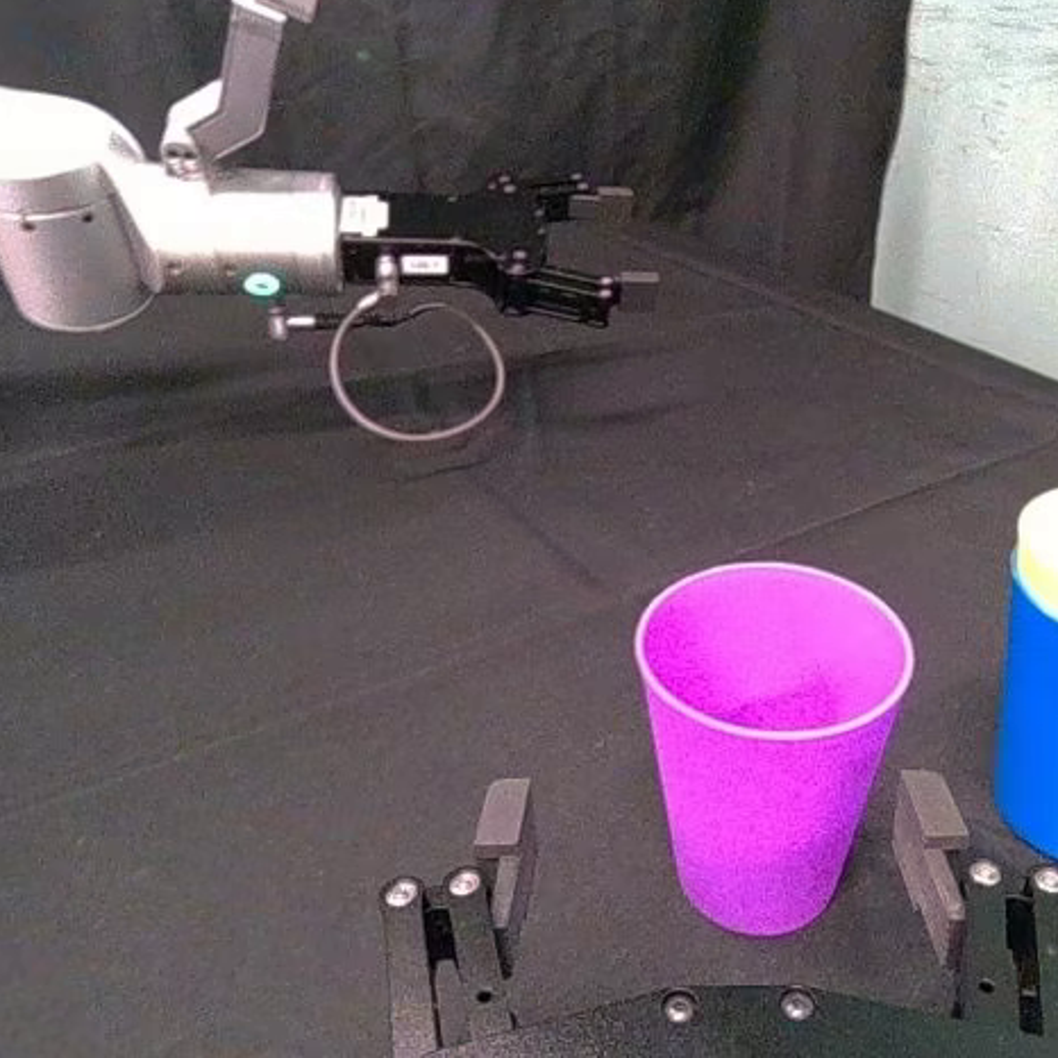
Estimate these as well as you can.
> Do you know how wide the purple cup is?
54 mm
> Okay, and how long is the purple cup?
93 mm
> Camera-to-purple cup range?
245 mm
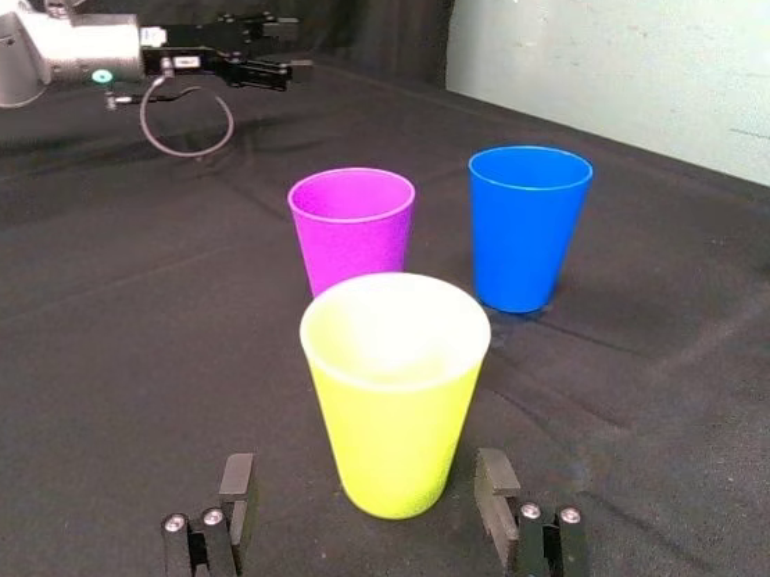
> Do you know how wide the blue cup at (525, 248) is?
51 mm
> Okay, and how long is the blue cup at (525, 248)?
96 mm
> Camera-to-purple cup at (351, 204) range?
311 mm
